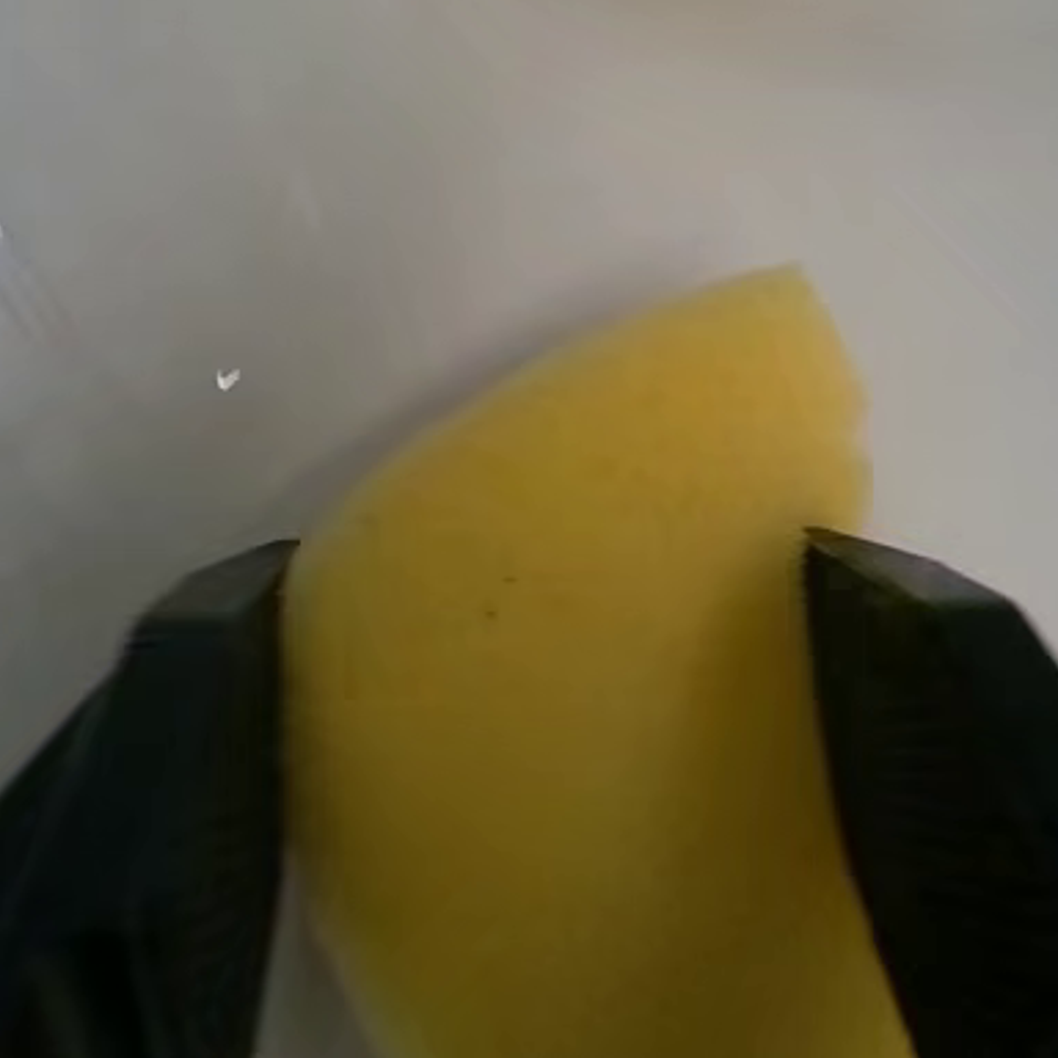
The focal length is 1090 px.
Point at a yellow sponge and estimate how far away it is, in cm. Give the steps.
Pixel: (590, 913)
Opposite edges: (292, 763), (810, 709)
Span in pixels = √((810 − 292)² + (763 − 709)²) = 521 px
True span ≈ 4.2 cm
Depth = focal length × true span ÷ span in pixels = 1090 × 4.2 ÷ 521 = 8.8 cm
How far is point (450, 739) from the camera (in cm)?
8.2
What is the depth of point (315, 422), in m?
0.108
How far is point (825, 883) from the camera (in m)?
0.086
